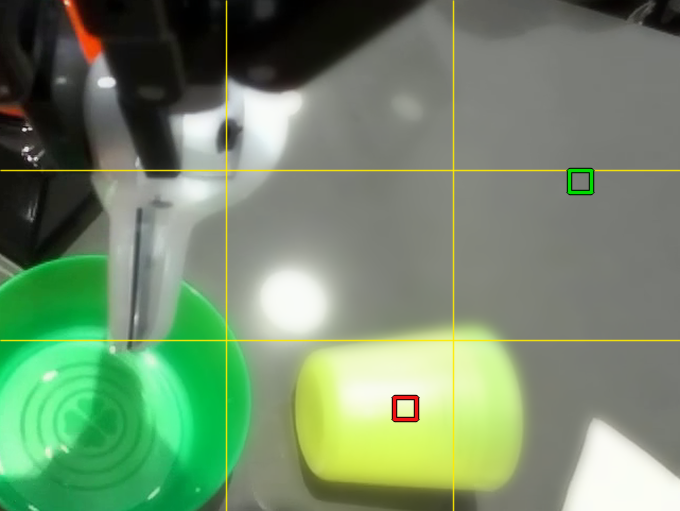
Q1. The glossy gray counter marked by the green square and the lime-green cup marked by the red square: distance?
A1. 32.3 centimetres.

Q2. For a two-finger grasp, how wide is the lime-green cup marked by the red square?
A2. 6.5 centimetres.

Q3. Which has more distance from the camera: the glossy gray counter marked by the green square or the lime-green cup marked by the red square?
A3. The glossy gray counter.

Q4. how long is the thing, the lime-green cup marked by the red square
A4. 9.9 centimetres.

